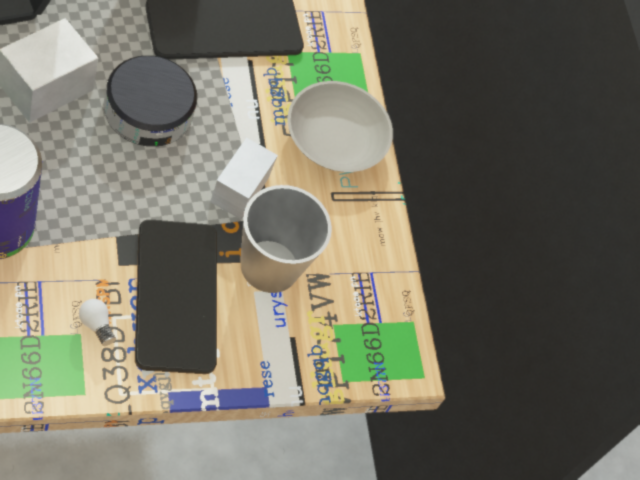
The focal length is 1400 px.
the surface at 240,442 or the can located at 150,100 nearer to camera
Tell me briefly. The can located at 150,100 sits closer.
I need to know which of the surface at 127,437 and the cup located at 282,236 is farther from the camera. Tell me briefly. That would be the surface at 127,437.
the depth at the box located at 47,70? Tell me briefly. Roughly 1.26 m from the viewpoint.
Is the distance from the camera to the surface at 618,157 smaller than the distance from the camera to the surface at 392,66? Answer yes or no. Yes.
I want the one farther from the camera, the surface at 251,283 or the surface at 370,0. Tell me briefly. The surface at 370,0 is further.
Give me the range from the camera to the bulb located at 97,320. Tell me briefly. That's 1.19 m.
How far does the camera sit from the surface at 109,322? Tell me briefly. 1.22 m from the camera.
